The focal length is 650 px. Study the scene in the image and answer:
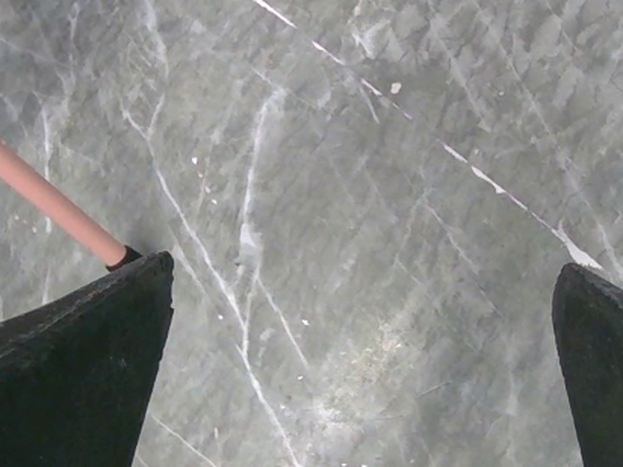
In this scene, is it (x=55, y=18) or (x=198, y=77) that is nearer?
(x=198, y=77)

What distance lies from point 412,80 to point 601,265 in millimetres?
147

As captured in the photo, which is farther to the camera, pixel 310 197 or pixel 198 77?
pixel 198 77

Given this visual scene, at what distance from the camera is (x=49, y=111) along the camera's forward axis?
1.441 ft

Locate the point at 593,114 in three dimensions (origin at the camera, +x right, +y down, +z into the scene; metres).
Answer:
(0.154, -0.065, 0.339)

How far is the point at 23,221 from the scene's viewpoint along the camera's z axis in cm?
43.1

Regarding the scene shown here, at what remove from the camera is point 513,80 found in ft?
1.162

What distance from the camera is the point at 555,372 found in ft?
1.069

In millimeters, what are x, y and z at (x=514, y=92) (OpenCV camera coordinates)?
(115, -79, 353)

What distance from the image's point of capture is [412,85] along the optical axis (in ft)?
1.217

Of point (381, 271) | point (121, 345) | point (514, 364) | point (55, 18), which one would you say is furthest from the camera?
point (55, 18)

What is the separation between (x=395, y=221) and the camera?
0.362m

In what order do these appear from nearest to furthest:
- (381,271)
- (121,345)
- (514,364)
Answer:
(121,345), (514,364), (381,271)

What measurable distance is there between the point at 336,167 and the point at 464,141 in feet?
0.246

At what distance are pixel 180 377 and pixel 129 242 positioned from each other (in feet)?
0.284

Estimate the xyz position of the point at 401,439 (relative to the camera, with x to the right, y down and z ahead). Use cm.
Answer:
(4.8, 10.7, 34.4)

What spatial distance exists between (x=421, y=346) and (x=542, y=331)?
2.51 inches

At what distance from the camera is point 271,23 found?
40.3 cm

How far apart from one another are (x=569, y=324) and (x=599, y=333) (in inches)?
0.74

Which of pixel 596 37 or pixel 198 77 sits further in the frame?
pixel 198 77

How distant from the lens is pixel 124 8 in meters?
0.436

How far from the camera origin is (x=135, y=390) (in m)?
0.135

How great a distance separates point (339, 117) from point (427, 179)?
0.212 ft
